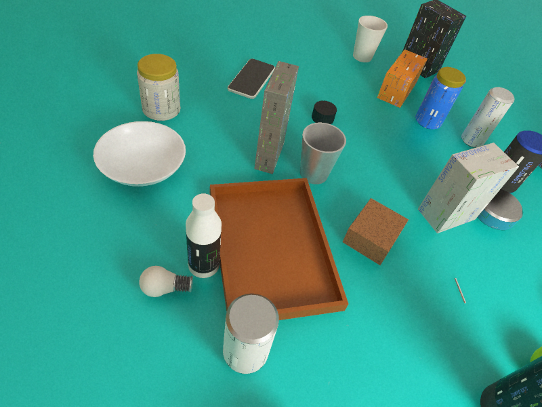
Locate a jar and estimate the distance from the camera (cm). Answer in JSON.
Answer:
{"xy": [440, 98], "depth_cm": 92.1}

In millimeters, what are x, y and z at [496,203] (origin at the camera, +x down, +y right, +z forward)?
(-1, 437, 816)

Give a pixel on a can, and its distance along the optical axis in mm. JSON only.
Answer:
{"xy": [487, 117], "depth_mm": 902}

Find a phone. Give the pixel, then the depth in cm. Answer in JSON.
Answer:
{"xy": [251, 79], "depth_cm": 101.9}

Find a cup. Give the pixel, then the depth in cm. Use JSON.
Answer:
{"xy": [368, 37], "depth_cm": 107.8}

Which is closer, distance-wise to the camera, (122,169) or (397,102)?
(122,169)

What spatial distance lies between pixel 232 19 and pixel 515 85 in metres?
0.813

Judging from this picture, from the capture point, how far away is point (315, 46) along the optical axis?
1.163m

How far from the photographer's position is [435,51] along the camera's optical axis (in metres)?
1.071

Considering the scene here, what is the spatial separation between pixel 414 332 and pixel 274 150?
0.396 metres

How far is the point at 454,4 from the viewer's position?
4.733ft

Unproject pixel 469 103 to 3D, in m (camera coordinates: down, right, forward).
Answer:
(-0.256, 0.509, 1.080)

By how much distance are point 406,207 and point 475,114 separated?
0.294 meters

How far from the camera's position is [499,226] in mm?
807

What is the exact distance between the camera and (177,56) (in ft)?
3.459

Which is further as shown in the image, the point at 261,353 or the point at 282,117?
the point at 282,117

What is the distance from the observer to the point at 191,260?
0.651 m

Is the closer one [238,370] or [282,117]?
[238,370]

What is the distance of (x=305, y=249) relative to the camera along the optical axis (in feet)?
2.409

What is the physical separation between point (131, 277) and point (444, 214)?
0.554 meters

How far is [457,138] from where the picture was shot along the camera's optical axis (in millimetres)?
985
